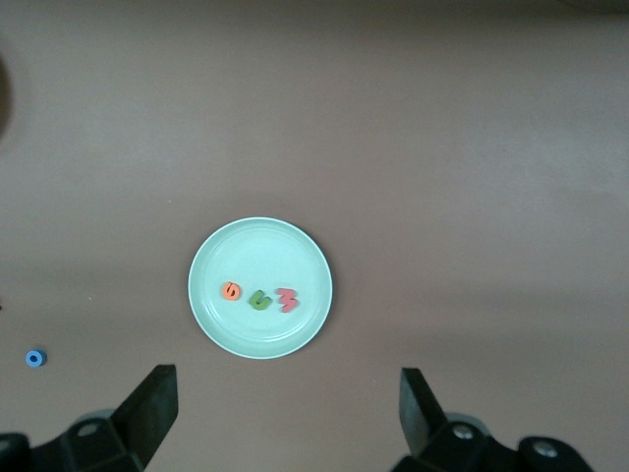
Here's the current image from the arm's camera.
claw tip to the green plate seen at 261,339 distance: 39.7 centimeters.
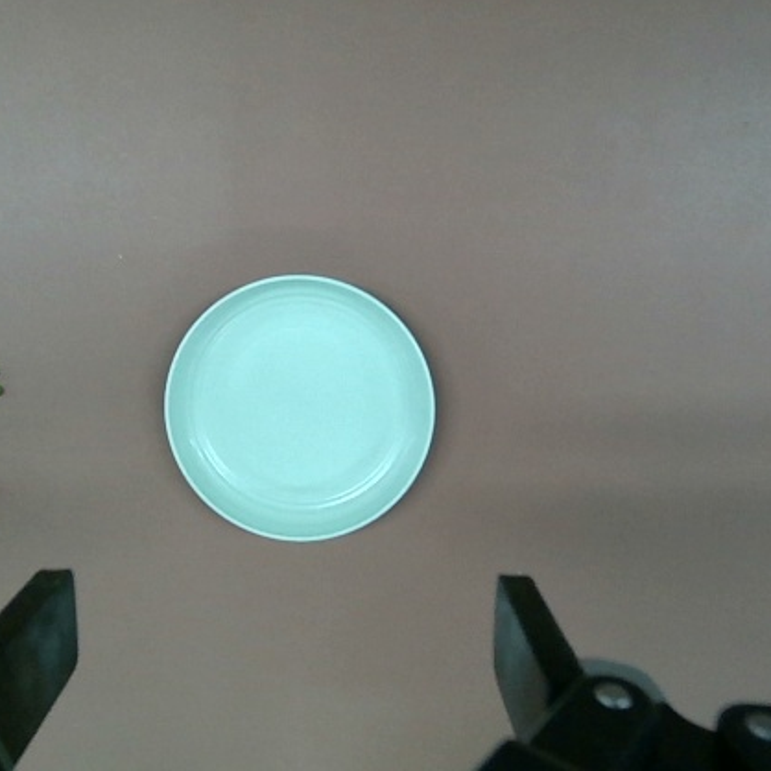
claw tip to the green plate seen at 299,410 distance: 38.0 centimeters.
